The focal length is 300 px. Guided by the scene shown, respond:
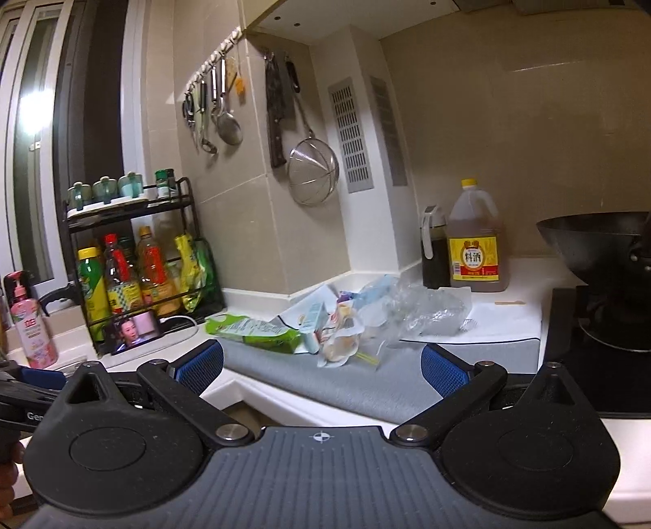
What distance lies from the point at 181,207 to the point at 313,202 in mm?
454

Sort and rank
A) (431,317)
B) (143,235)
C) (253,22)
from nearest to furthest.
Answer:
(431,317) → (253,22) → (143,235)

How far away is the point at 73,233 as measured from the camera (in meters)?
0.649

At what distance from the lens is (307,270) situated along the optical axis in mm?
695

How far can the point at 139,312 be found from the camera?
66.9 cm

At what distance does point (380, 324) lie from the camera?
0.461 m

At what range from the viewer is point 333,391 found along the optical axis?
337 millimetres

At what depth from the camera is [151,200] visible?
75.6 centimetres

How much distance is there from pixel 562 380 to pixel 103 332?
2.746ft

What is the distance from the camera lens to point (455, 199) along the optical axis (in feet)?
2.314

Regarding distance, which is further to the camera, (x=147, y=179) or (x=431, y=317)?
(x=147, y=179)

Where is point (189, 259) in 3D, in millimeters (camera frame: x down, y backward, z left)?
(-40, -780, 370)

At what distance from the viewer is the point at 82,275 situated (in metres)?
0.606

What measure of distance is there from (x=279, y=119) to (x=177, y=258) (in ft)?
1.564

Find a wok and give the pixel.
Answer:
(598, 244)

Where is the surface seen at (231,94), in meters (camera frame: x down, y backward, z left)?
(-0.438, -0.632, 0.229)

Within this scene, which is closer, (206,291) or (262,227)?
(262,227)

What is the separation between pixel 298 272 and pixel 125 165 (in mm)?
757
